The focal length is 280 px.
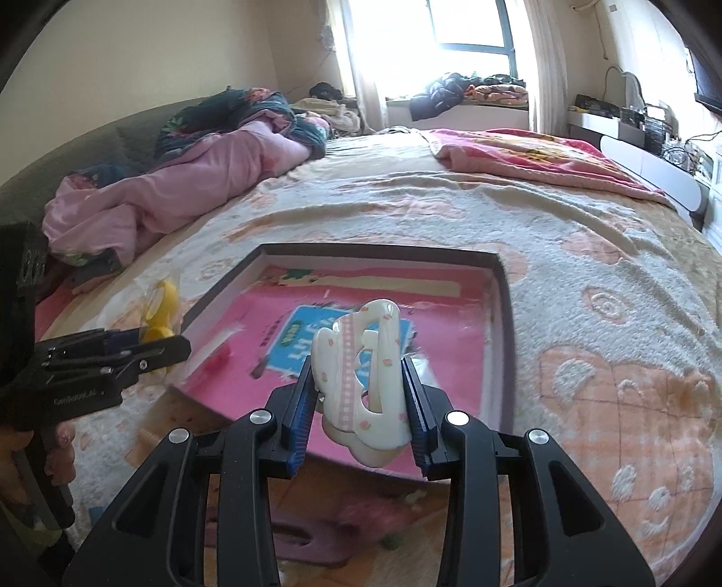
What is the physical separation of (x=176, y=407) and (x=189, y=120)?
1260mm

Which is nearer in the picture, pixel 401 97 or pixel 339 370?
pixel 339 370

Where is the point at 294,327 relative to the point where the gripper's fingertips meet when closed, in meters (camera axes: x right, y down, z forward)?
(-0.063, -0.006, 0.139)

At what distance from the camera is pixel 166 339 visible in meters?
0.146

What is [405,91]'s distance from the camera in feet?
7.441

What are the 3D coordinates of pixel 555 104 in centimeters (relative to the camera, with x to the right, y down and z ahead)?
(181.1, -176.4, 157.5)

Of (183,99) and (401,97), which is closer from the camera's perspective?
(183,99)

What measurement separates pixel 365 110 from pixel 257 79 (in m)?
1.131

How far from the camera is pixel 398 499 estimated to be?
0.382 feet

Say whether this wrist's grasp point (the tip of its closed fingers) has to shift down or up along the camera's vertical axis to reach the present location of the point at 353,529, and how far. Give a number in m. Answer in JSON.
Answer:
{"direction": "down", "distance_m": 0.085}

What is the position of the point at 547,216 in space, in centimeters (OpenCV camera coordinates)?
(32.8, -13.8, 38.3)

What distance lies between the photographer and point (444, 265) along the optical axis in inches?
11.37

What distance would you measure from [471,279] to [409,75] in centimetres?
298.2

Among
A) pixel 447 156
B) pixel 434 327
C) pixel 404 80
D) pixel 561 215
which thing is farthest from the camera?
pixel 404 80

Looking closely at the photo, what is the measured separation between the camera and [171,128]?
83.7 cm

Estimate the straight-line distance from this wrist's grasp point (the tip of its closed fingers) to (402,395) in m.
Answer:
0.035

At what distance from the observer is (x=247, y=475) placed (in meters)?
0.054

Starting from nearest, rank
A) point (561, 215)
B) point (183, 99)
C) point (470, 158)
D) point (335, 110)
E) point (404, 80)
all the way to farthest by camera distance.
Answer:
point (561, 215) → point (470, 158) → point (183, 99) → point (335, 110) → point (404, 80)

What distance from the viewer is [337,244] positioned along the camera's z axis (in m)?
0.327

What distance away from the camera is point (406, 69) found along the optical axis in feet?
7.008

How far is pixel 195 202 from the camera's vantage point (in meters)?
0.673

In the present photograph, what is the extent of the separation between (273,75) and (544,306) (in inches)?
125.07

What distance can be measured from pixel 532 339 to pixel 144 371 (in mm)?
299

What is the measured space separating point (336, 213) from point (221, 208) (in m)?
0.444

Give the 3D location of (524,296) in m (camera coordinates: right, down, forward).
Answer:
(0.175, 0.000, 0.255)

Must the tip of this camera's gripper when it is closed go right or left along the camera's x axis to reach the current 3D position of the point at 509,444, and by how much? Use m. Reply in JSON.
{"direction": "right", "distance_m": 0.047}

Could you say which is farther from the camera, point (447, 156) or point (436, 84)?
point (436, 84)
